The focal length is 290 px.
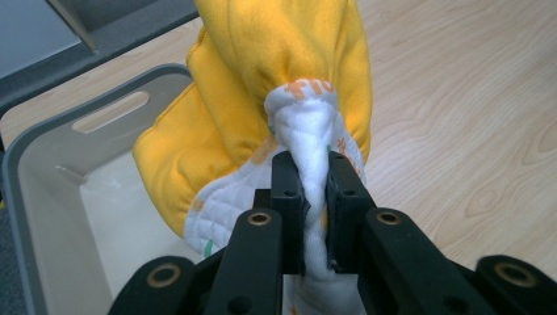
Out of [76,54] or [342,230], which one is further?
[76,54]

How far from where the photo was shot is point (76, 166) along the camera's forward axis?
1.066 feet

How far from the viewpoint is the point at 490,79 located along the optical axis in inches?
14.70

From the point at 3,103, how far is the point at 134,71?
3.937 ft

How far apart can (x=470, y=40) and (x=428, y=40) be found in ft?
0.193

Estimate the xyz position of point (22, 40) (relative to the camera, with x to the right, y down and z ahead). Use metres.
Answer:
(-1.022, -0.471, 1.133)

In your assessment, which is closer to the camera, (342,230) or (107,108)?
(342,230)

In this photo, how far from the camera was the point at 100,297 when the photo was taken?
0.270 metres

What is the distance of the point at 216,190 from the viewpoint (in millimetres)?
138

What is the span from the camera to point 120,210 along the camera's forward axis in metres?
0.323

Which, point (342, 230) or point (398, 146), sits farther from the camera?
point (398, 146)

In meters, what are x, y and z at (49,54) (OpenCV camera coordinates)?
(-0.990, -0.446, 1.219)

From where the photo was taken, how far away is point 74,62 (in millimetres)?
1204

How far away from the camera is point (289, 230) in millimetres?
79

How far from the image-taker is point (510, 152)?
1.069 ft

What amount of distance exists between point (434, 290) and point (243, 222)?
0.042 metres

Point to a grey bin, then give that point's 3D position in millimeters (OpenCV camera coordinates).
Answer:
(40, 171), at (-242, 14, 287)

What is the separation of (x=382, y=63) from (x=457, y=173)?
177mm
